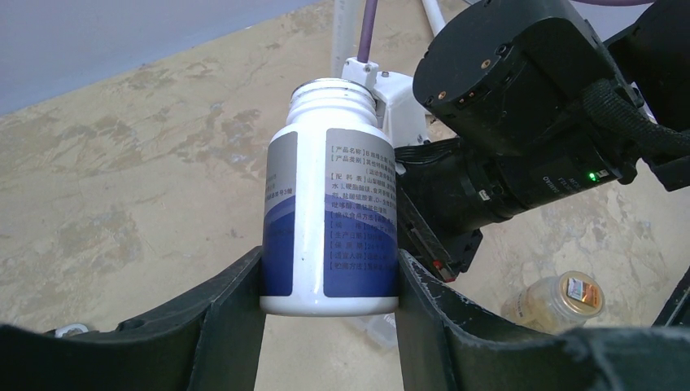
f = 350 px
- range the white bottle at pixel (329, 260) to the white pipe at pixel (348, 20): 34.4 cm
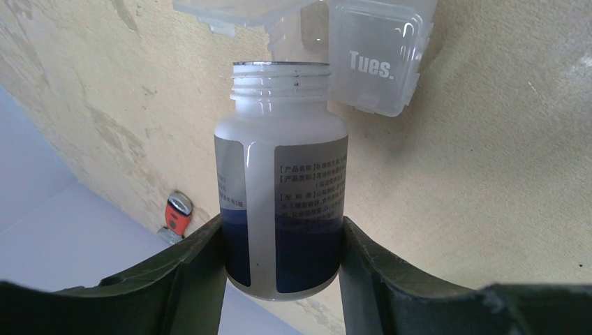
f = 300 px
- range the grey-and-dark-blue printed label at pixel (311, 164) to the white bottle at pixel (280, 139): 1.3 cm
